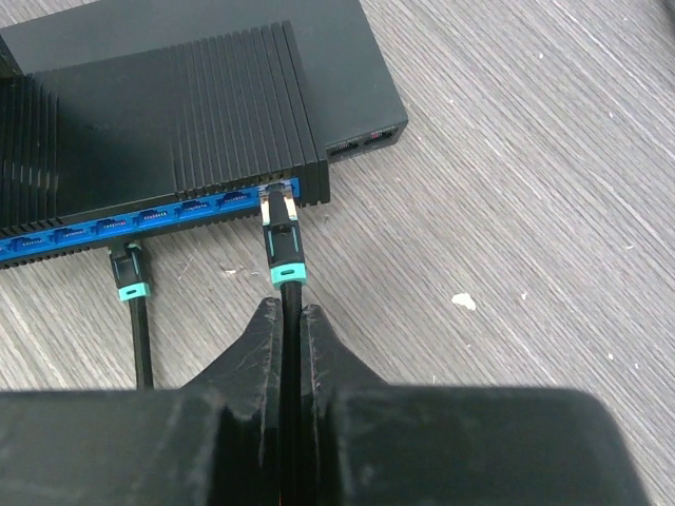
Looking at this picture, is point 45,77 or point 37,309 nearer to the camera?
point 45,77

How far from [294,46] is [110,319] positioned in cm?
13.7

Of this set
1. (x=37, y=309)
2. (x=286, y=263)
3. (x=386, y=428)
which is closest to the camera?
(x=386, y=428)

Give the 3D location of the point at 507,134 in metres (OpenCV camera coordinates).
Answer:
(0.081, -0.057, 0.225)

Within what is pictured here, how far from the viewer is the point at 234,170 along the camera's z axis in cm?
14.6

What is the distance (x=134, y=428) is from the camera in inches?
1.25

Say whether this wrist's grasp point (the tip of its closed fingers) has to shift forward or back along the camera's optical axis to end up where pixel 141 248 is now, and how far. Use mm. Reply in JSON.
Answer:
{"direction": "forward", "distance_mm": 51}

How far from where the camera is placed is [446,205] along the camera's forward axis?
0.21 m

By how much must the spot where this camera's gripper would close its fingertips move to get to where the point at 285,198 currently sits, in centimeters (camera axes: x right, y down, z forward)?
(-0.3, -3.8, 0.1)

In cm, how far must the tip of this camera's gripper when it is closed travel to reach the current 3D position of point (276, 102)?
7.3

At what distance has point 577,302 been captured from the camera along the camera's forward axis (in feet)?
0.69

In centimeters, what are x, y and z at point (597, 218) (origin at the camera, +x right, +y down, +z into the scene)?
(12.0, -1.6, 22.0)

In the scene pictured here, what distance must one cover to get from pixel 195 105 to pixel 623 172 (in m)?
0.20

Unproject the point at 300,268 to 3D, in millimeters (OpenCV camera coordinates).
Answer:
(-12, 5, 138)

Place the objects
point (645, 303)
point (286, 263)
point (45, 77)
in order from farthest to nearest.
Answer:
point (645, 303), point (45, 77), point (286, 263)

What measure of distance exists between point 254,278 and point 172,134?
7.4cm

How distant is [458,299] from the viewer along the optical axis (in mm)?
207

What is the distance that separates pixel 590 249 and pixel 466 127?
8.0cm

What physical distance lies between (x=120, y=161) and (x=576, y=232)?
19.6 cm

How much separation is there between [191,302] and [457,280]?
0.389 ft

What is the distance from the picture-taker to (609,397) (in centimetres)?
20.4

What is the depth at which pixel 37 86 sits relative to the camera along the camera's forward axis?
6.16 inches

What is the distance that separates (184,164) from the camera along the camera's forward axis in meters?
0.15

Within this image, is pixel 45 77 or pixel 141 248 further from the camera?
pixel 141 248

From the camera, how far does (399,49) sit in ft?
0.76

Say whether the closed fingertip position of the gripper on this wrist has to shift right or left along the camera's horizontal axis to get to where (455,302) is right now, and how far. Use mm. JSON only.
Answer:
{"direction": "right", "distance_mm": 66}
